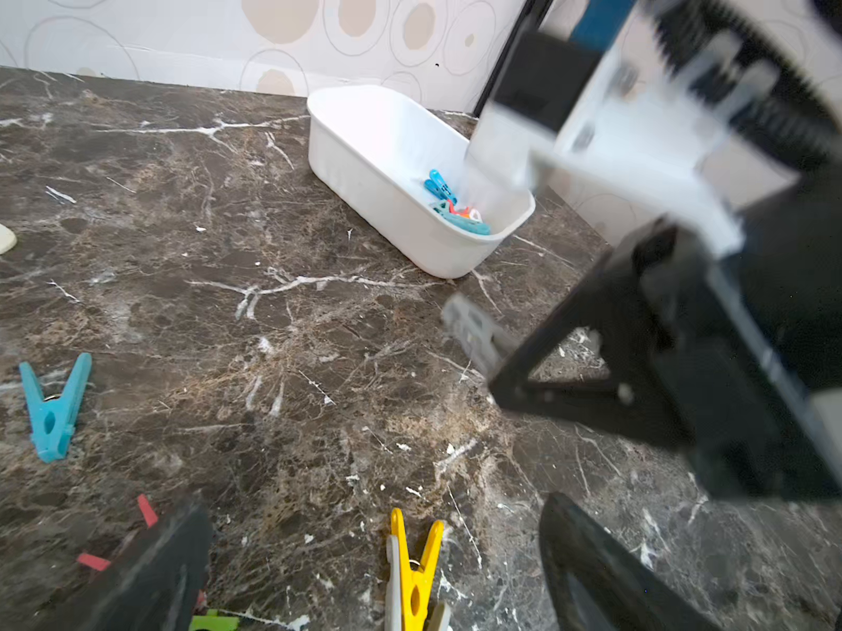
> If a cloth is pulled across the picture starting from the left edge, which gets covered first: the yellow clothespin at pixel x=412, y=568 or the blue clothespin at pixel x=54, y=406?
The blue clothespin
> Turning the picture a quarter turn clockwise, is the yellow clothespin at pixel x=412, y=568 then above or below the blue clothespin at pixel x=54, y=406?
Below
